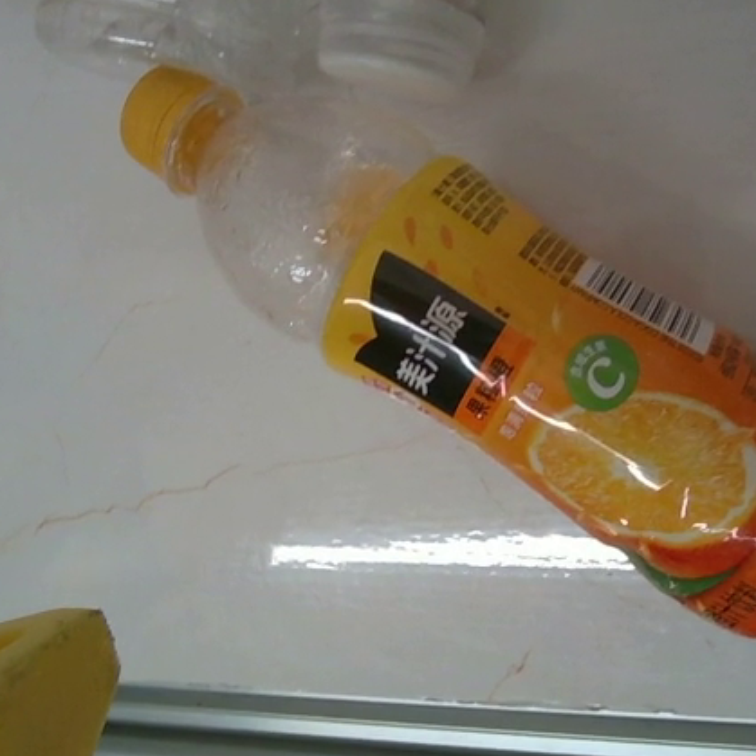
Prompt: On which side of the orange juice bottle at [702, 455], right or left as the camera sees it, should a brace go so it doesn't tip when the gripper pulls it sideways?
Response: Left

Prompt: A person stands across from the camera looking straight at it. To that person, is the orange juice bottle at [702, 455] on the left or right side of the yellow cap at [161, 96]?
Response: Left

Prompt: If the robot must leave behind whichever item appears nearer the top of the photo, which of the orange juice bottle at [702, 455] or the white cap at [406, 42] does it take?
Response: The orange juice bottle

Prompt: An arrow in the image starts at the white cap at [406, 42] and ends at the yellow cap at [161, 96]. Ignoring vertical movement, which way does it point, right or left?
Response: Left

